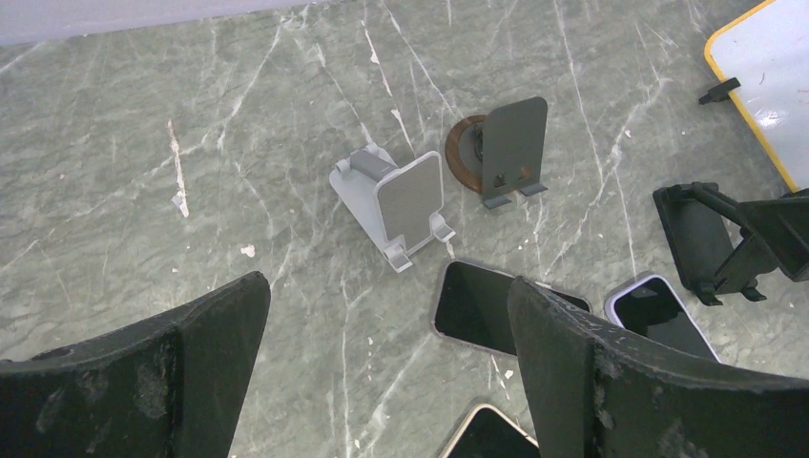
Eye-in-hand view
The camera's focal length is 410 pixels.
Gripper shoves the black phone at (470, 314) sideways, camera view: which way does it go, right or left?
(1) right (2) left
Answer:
1
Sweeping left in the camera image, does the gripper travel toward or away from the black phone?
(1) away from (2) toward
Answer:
1
